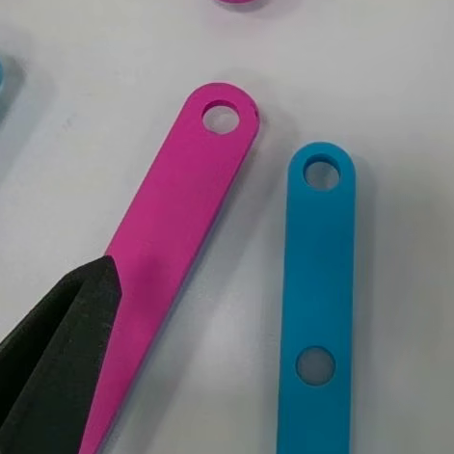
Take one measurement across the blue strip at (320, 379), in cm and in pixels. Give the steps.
True size ≈ 1.8 cm
Edges: (280, 378), (351, 381)
Size in pixels = √((351 - 280)² + (381 - 378)²) = 71 px
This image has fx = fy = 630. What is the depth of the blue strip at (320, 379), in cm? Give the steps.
Distance from the camera = focal length · true size / size in pixels = 630 · 1.8 / 71 = 16.0 cm
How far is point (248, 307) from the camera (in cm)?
16.6
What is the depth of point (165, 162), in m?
0.16
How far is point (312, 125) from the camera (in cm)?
17.7
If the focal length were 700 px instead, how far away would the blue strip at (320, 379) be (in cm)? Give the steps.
Distance from the camera = focal length · true size / size in pixels = 700 · 1.8 / 71 = 17.7 cm
